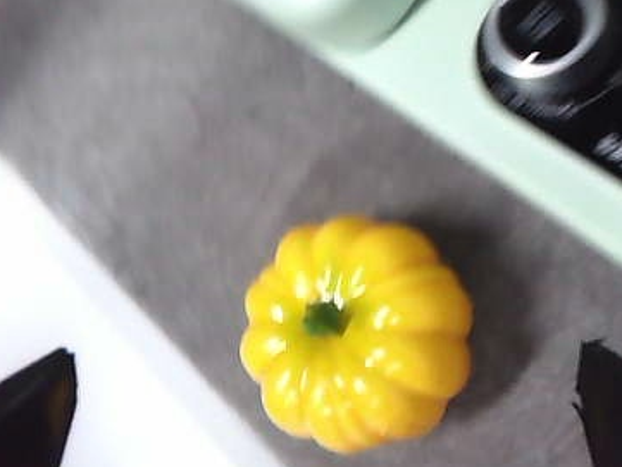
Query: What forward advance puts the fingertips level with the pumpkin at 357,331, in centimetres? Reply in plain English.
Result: Looks like 11.5 cm.
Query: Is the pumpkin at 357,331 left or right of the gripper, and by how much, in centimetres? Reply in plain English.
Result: It comes to 1.0 cm to the right.
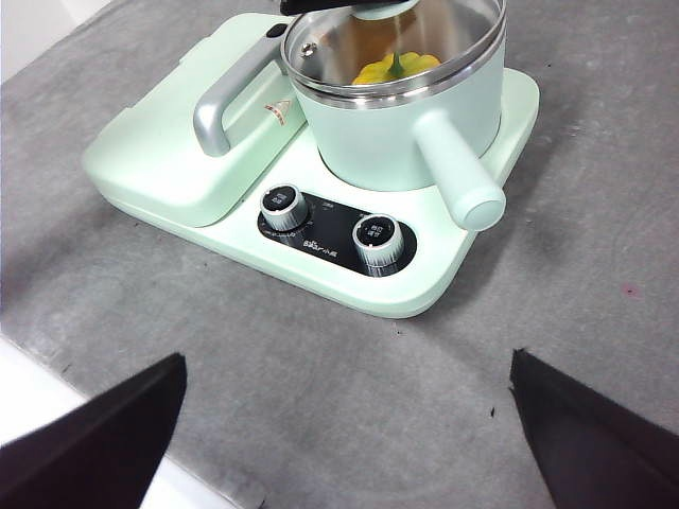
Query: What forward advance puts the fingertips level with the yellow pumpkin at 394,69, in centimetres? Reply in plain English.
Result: Looks like 27.5 cm.
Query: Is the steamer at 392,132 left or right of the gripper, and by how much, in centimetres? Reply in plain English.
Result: It comes to 2.9 cm to the right.
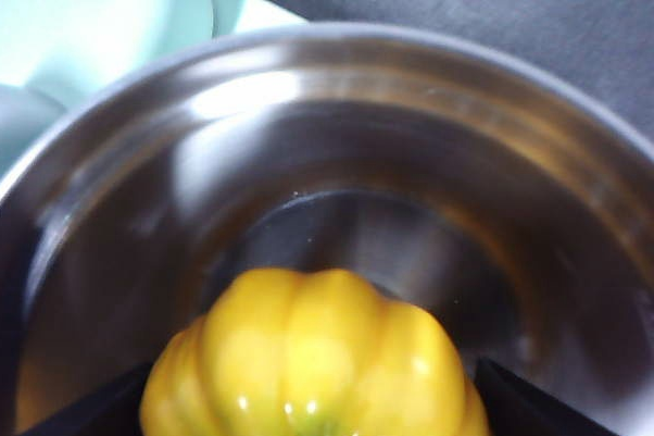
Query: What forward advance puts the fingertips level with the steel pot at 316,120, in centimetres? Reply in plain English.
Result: Looks like 2.5 cm.
